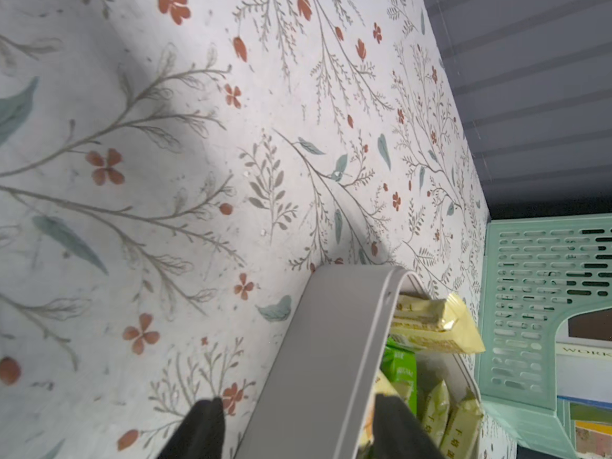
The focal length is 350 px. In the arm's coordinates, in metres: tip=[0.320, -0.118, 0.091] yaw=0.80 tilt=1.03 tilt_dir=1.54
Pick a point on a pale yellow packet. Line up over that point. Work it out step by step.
Pale yellow packet: at (432, 325)
Where the gripper would land: (148, 368)
Gap right in the picture ~ 0.135 m
Gap up in the picture ~ 0.006 m
Picture right, in the arm's axes = (cos(yaw), sin(yaw)) = (cos(0.80), sin(0.80)) = (0.697, 0.717)
Picture up, in the arm's axes = (-sin(yaw), cos(yaw)) = (-0.717, 0.697)
Move = gap right * picture right + gap up * picture up = 0.135 * (0.697, 0.717) + 0.006 * (-0.717, 0.697) = (0.090, 0.101) m
Goal = tip + move = (0.320, -0.118) + (0.090, 0.101) = (0.410, -0.017) m
Length of the move = sqrt(0.090**2 + 0.101**2) = 0.135 m
Lined up before moving (within 0.02 m)? 0.135 >= 0.02, so no
